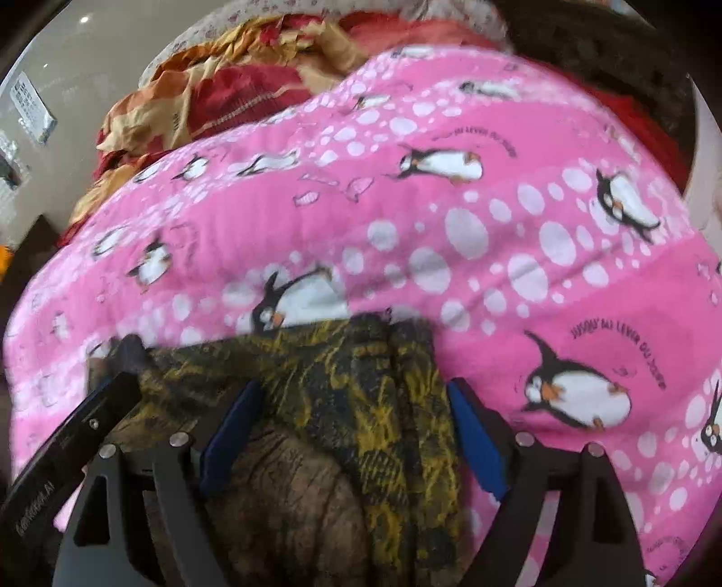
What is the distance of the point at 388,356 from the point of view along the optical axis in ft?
0.332

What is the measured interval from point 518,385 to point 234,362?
115 mm

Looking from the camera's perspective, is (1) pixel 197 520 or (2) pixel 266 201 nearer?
(1) pixel 197 520

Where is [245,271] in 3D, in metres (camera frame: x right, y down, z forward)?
(-0.053, -0.019, 0.135)

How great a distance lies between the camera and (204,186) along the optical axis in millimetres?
186

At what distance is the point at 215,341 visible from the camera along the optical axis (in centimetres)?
11.1

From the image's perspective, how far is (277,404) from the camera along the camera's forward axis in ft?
0.335

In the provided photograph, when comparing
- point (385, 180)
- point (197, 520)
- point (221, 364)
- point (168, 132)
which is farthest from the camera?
point (168, 132)

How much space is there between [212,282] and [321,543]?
0.428 feet

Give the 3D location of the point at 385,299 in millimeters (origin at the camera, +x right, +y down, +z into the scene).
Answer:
(16, -4, 124)

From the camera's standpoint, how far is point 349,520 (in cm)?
6.9

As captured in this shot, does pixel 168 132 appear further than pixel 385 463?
Yes

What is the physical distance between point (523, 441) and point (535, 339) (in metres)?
0.047

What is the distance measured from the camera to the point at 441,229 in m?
0.113

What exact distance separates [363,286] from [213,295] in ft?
0.253

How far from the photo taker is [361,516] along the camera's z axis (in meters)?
0.071

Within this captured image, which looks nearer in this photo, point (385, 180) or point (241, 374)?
point (241, 374)

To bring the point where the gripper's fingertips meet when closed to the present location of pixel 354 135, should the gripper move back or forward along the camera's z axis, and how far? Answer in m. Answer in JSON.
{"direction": "forward", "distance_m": 0.041}

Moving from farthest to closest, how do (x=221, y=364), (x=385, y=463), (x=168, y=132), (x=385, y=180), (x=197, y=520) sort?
(x=168, y=132) → (x=385, y=180) → (x=221, y=364) → (x=385, y=463) → (x=197, y=520)

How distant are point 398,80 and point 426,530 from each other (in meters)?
0.319

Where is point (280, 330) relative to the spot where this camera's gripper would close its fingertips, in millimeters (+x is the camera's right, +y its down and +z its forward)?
(-29, -28, -19)

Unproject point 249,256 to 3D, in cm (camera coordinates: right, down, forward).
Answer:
(-5.1, -2.7, 13.5)

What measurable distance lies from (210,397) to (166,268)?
0.087m

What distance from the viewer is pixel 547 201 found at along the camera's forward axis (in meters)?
0.098

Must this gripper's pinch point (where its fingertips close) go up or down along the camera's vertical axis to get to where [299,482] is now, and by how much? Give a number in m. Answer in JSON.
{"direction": "down", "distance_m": 0.022}

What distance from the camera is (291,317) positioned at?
129 millimetres

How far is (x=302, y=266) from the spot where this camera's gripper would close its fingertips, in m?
0.062
